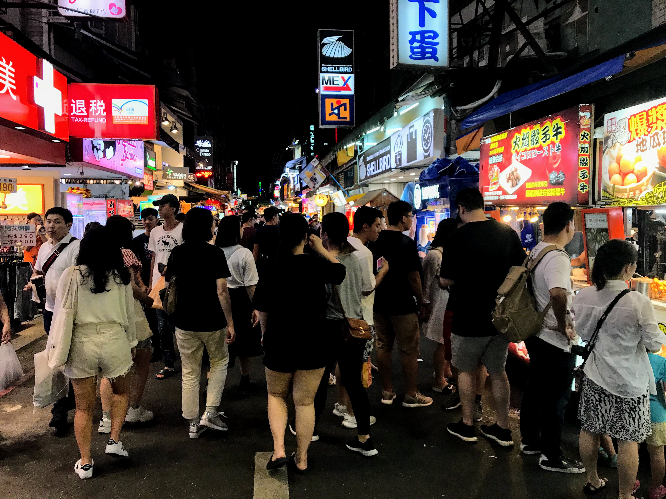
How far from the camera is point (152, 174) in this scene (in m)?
18.7

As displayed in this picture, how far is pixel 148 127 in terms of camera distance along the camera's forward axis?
34.8 ft

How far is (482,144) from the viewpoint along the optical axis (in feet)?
23.6

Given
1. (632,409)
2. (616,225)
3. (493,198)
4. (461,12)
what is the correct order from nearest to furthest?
(632,409) → (616,225) → (493,198) → (461,12)

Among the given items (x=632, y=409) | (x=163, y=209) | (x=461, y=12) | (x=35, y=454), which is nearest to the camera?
(x=632, y=409)

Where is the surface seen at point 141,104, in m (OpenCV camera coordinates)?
(-4.62, -3.51, 10.48)

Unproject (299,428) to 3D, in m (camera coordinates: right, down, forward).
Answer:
(-0.26, 1.39, 3.35)

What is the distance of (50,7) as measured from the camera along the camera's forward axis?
8.62m

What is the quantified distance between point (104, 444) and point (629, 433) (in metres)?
4.25

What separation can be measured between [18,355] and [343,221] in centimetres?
603

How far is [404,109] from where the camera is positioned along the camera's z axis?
12859mm

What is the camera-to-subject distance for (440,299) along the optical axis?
16.9ft

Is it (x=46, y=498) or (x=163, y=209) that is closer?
(x=46, y=498)

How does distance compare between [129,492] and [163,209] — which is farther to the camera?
[163,209]

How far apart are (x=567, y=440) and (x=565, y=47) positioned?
7553 millimetres

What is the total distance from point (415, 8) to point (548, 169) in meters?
5.57

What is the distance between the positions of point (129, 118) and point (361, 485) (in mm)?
10011

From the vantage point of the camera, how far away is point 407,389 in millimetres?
4809

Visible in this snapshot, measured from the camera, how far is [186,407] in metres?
4.02

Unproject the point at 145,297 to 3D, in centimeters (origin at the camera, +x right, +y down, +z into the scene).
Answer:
(-176, 45, 405)

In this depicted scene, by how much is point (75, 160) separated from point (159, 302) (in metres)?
6.55

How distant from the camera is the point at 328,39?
15781mm

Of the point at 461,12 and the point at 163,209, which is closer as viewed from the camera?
the point at 163,209
